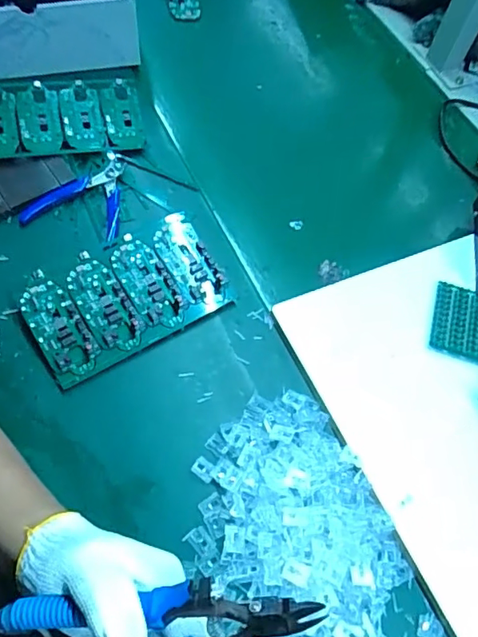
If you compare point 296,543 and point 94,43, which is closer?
point 296,543

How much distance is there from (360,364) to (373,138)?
531 mm

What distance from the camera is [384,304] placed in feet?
1.758

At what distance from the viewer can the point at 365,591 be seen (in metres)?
0.404

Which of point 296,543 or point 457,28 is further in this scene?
point 457,28

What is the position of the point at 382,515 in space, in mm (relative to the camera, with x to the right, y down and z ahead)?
(121, 167, 443)

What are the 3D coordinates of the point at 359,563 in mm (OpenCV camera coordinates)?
(95, 194, 412)

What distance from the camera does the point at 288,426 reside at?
1.548 ft

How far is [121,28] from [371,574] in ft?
2.010

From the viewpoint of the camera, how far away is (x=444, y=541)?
1.551 ft

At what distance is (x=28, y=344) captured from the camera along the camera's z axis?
486 millimetres

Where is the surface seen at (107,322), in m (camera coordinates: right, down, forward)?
(-0.123, 0.004, 0.492)

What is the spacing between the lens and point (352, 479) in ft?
1.481

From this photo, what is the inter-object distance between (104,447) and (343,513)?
21.0cm

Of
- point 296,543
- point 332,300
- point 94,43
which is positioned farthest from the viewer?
point 94,43

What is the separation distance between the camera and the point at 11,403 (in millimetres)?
460

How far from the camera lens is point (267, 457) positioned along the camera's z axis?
17.77 inches

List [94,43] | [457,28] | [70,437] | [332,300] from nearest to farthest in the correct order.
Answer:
1. [70,437]
2. [332,300]
3. [94,43]
4. [457,28]

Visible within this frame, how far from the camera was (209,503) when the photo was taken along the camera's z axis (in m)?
0.441

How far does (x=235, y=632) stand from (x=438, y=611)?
0.210 meters

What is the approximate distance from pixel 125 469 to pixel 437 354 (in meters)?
0.317

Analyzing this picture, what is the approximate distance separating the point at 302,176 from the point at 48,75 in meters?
0.495

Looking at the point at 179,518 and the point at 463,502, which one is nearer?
the point at 179,518
